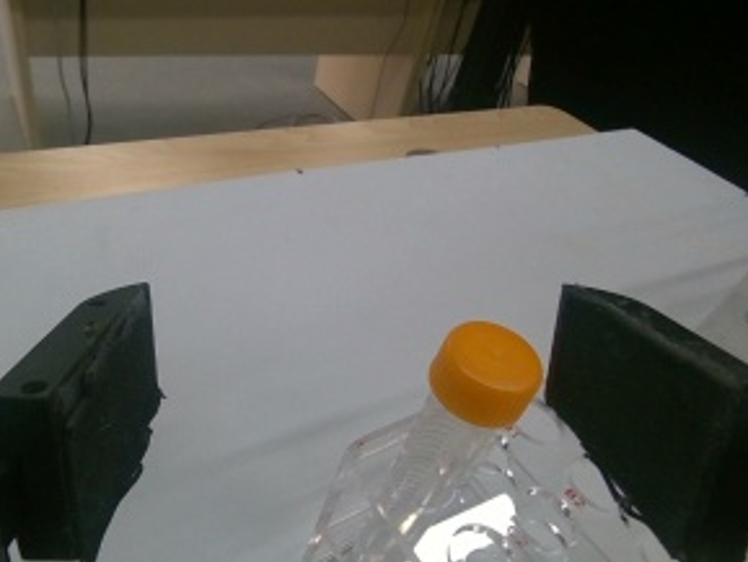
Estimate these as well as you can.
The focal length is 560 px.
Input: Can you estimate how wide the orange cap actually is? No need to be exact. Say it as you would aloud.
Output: two centimetres
